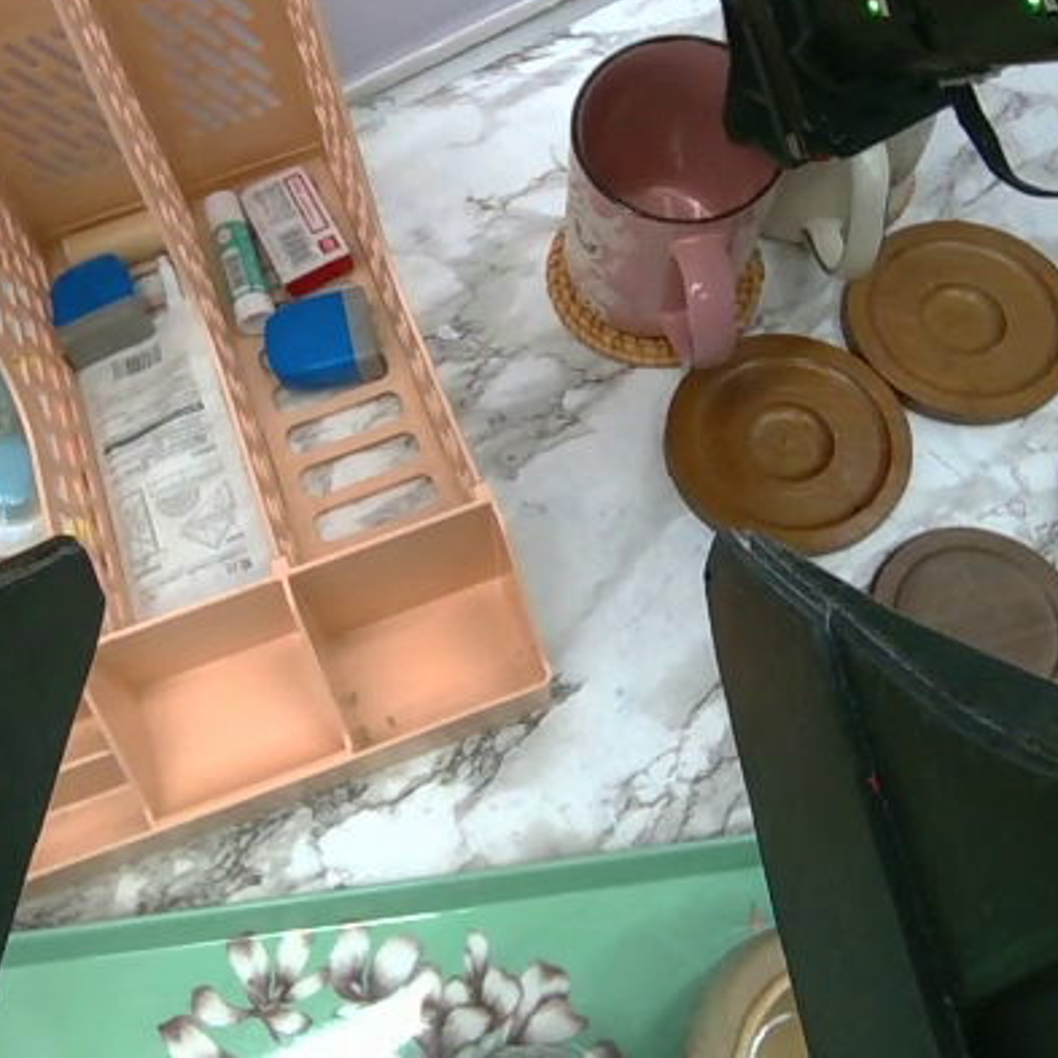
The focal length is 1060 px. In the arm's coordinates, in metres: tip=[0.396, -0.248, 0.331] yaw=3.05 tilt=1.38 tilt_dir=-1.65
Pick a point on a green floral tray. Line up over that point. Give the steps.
Green floral tray: at (588, 957)
Going straight down, the gripper lands at: (489, 849)
Error right in the picture ≈ 0.037 m
Error up in the picture ≈ -0.040 m
Picture right, in the arm's axes = (cos(yaw), sin(yaw)) = (cos(3.05), sin(3.05)) = (-0.996, 0.091)
Picture up, in the arm's axes = (-sin(yaw), cos(yaw)) = (-0.091, -0.996)
Move = error right × picture right + error up × picture up = 0.037 × (-0.996, 0.091) + (-0.040) × (-0.091, -0.996) = (-0.033, 0.043) m
Target = tip + move = (0.396, -0.248) + (-0.033, 0.043) = (0.363, -0.205) m
Length of the move = √((-0.033)² + 0.043²) = 0.054 m
Lined up to begin with (within 0.02 m)? 0.054 ≥ 0.02, so no
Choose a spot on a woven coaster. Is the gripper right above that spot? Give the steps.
Woven coaster: at (642, 351)
Going straight down, the gripper lands at: (489, 849)
Error right in the picture ≈ 0.081 m
Error up in the picture ≈ 0.222 m
Picture right, in the arm's axes = (cos(yaw), sin(yaw)) = (cos(3.05), sin(3.05)) = (-0.996, 0.091)
Picture up, in the arm's axes = (-sin(yaw), cos(yaw)) = (-0.091, -0.996)
Move = error right × picture right + error up × picture up = 0.081 × (-0.996, 0.091) + 0.222 × (-0.091, -0.996) = (-0.101, -0.214) m
Target = tip + move = (0.396, -0.248) + (-0.101, -0.214) = (0.295, -0.462) m
Length of the move = √((-0.101)² + (-0.214)²) = 0.237 m
Lined up (within 0.02 m)? 0.237 ≥ 0.02, so no
